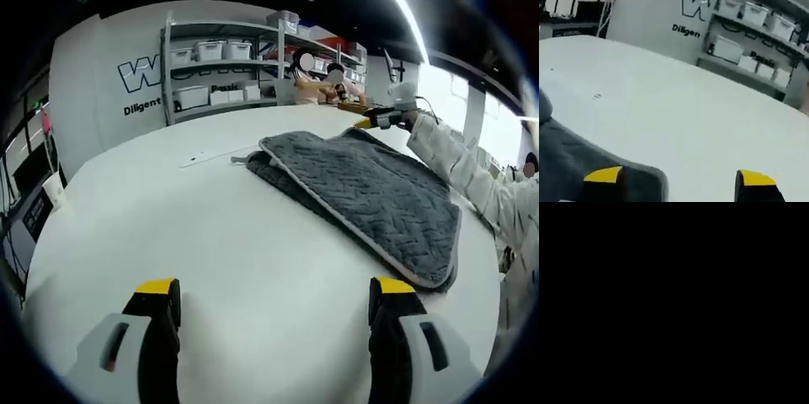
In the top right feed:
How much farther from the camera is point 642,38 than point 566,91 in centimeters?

Roughly 221.2 centimetres

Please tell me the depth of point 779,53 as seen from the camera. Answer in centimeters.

Roughly 201.2 centimetres

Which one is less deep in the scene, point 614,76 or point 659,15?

Point 614,76

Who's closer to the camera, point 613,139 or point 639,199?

Point 639,199

